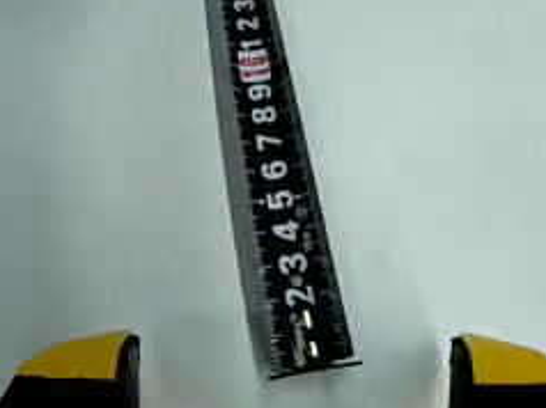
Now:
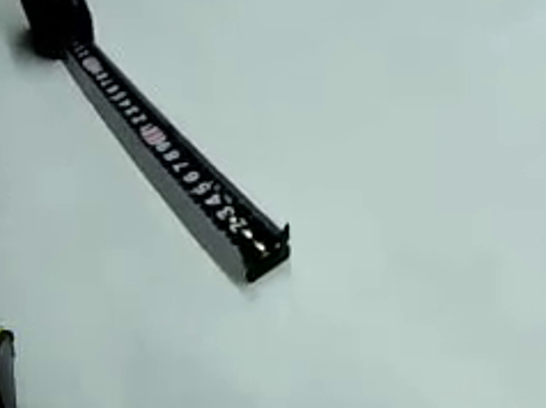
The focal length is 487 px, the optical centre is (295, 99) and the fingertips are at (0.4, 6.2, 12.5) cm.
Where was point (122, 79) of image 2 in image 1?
out of view
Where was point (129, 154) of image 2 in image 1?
[213, 71]
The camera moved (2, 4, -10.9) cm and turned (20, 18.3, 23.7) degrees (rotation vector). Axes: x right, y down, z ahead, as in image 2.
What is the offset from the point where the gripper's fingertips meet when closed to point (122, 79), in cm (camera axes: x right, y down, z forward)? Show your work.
In image 1: out of view, so can't triangulate
Depth ≈ 29.9 cm
Right of the camera ≈ -11.1 cm
Down from the camera ≈ -1.3 cm
From the fingertips = (right, down, depth) - fingertips = (-11.1, -1.3, 29.9) - (0.4, 6.2, 12.5) = (-11.5, -7.5, 17.4) cm
Would the fingertips close on that exact spot? no
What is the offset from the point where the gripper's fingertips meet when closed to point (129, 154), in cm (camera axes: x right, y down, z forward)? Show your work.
In image 1: (213, 71)
Lens distortion: small
With the camera's turn undone = (213, 71) rotated by (-20, -18.3, -23.7) degrees = (64, 328)
Parallax in y = 328 - 154 = 174 px
Pixels from centre = 328 - 99 = 229 px
Depth = (focal length · move down - pixels from centre · move ahead) / parallax = (487 · 4 - 229 · (-10.9)) / 174 = (1948 - (-2496.1)) / 174 = 4444.1 / 174 = 25.5 cm
Right of the camera ≈ -9.1 cm
Down from the camera ≈ 3.0 cm
From the fingertips = (right, down, depth) - fingertips = (-9.1, 3.0, 25.5) - (0.4, 6.2, 12.5) = (-9.5, -3.2, 13.0) cm
Would the fingertips close on that exact spot? no
